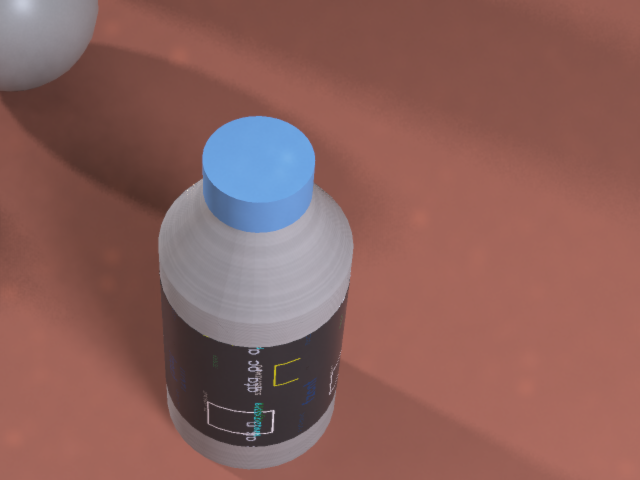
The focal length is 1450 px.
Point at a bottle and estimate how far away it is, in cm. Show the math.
Location: (254, 298)
Opposite edges: (161, 292), (347, 292)
Apparent span = 347 - 161 = 186 px
Real span ≈ 5.3 cm
Depth = focal length · real span / apparent span = 1450 · 5.3 / 186 = 41.3 cm
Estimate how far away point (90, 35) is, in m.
0.541
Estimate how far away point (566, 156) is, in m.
0.553
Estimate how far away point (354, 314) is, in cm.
50.5
